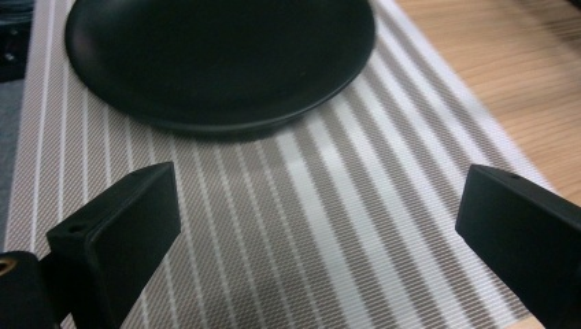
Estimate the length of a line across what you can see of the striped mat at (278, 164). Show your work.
Physical size ≈ 31.7 cm
Edges: (17, 164), (532, 164)
Apparent size = 532 − 17 = 515 px
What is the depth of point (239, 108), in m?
0.179
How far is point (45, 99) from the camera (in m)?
0.201
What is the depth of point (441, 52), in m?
0.241
